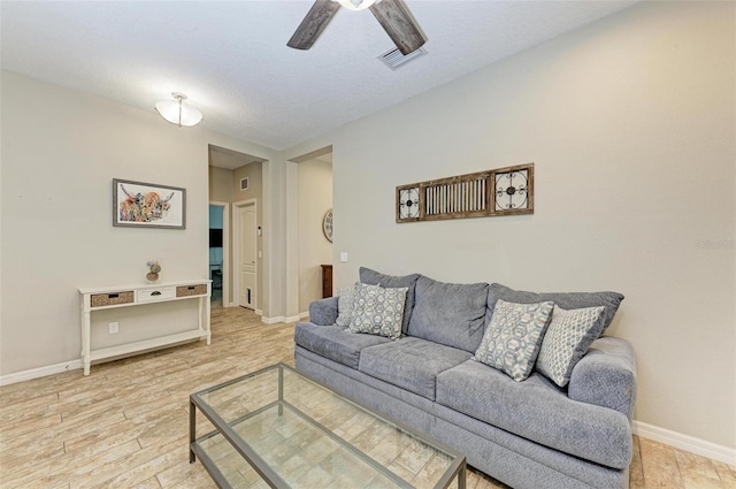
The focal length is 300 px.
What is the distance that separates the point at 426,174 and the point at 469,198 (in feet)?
1.77

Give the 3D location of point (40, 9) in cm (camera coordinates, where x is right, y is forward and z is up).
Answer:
(-213, 196, 153)

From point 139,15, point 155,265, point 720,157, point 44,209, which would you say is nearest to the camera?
point 720,157

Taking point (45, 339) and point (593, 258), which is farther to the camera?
point (45, 339)

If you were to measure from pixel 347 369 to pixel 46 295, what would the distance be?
9.74 ft

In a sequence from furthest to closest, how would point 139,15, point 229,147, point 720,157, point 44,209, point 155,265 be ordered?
point 229,147 > point 155,265 > point 44,209 > point 139,15 > point 720,157

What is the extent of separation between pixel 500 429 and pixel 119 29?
3510mm

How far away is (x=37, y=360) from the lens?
279 centimetres

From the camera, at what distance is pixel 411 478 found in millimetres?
1432

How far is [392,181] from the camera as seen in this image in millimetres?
3234

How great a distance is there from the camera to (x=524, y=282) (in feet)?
7.70

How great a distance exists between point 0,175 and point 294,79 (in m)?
2.67

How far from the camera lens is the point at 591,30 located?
2.08 m

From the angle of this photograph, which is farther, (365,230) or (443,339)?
(365,230)

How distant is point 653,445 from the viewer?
5.96ft

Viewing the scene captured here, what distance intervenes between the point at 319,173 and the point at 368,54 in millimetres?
2981

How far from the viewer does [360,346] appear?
7.42 ft

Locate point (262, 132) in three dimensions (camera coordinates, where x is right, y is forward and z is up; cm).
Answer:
(-142, 405, 151)

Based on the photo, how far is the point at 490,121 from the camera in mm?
2545

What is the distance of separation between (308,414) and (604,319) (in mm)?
1703

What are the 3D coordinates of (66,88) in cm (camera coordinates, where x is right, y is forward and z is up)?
(-293, 291, 152)

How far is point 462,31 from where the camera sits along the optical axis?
2.15 m

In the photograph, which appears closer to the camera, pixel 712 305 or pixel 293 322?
pixel 712 305
